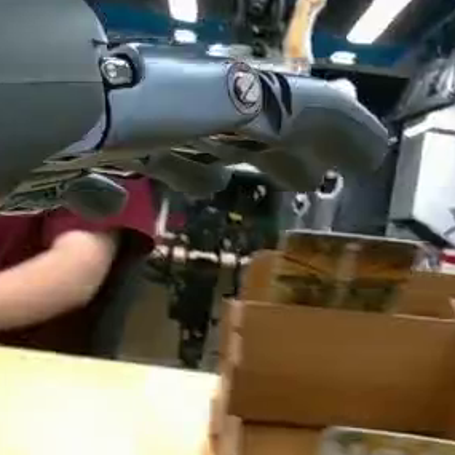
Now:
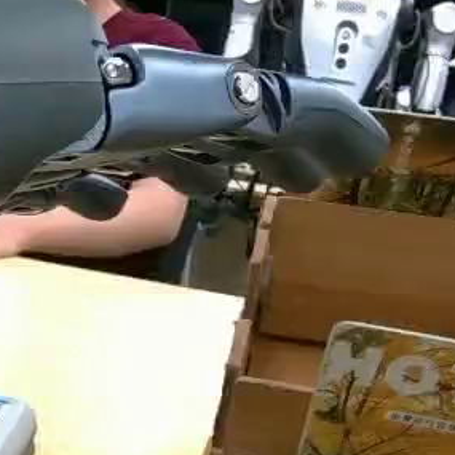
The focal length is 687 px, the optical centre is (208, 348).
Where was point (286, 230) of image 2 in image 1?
[254, 332]
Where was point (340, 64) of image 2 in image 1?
hidden
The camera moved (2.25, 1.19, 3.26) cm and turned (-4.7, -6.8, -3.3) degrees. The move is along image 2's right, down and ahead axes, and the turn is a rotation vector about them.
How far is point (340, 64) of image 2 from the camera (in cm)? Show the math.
Same point in image 1: hidden, so can't triangulate
Depth by eye: about 173.8 cm
